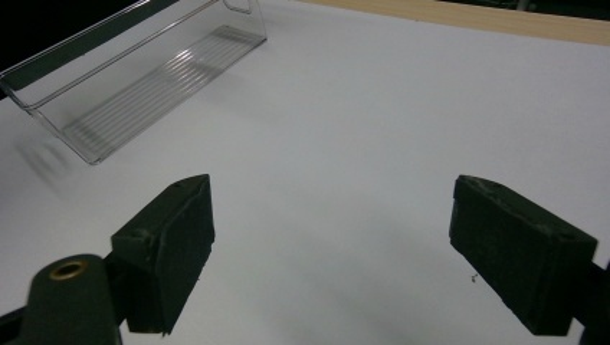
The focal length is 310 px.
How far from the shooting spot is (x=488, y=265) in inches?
3.17

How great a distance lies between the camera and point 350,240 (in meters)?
0.20

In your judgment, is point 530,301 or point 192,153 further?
point 192,153

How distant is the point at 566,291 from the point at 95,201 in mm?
306

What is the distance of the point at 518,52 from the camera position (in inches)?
11.60

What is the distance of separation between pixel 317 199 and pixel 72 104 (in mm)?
333

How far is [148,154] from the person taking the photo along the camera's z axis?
29.1 cm

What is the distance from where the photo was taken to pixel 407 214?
0.684 ft

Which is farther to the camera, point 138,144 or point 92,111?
point 92,111

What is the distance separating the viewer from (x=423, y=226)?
20.2 cm

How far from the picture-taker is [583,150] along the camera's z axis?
21.6cm

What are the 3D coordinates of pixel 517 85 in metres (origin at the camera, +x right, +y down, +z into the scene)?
(0.184, -0.076, 0.267)

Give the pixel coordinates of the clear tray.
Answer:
(135, 79)

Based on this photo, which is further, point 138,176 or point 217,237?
point 138,176

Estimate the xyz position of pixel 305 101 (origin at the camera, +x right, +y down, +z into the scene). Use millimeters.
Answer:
(2, -69, 303)

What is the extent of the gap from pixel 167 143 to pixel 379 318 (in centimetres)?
23.9

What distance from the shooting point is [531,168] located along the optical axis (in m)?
0.21

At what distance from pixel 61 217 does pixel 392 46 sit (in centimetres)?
35.5
